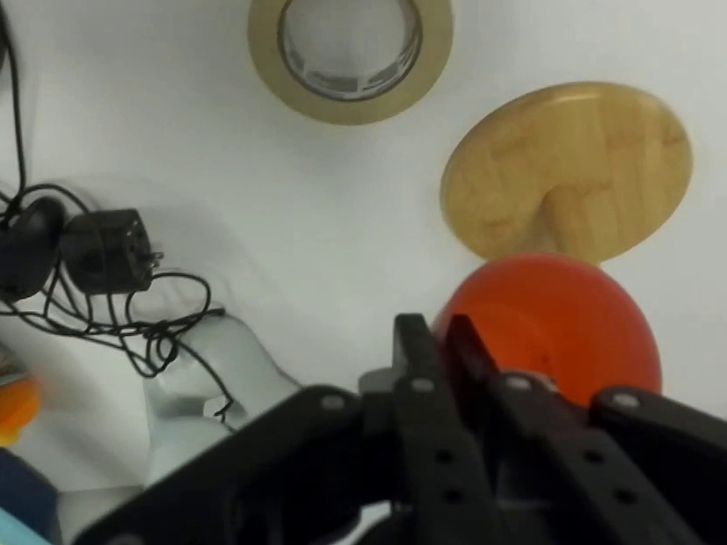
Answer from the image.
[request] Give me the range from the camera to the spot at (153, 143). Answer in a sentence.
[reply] Its depth is about 0.456 metres.
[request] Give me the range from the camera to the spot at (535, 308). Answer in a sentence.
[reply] Its depth is about 0.190 metres.
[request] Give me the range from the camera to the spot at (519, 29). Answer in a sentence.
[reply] Its depth is about 0.390 metres.
